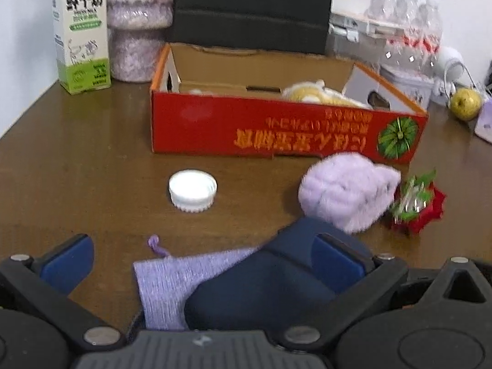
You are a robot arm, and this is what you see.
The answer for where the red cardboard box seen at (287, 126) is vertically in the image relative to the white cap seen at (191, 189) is up.
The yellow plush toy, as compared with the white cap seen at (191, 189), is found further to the right in the image.
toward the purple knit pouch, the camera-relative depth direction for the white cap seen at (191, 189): closer
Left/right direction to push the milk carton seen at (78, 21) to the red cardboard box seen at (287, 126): right.
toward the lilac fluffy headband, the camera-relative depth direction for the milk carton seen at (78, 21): closer
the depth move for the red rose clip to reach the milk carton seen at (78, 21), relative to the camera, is farther
